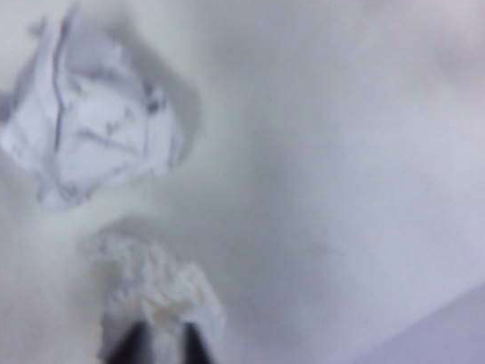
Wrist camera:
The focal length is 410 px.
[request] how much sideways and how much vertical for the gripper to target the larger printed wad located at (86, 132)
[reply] 2.4cm left, 3.2cm up
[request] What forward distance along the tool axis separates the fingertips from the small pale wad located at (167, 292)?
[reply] 2.9cm
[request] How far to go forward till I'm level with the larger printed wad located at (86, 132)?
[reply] 3.7cm
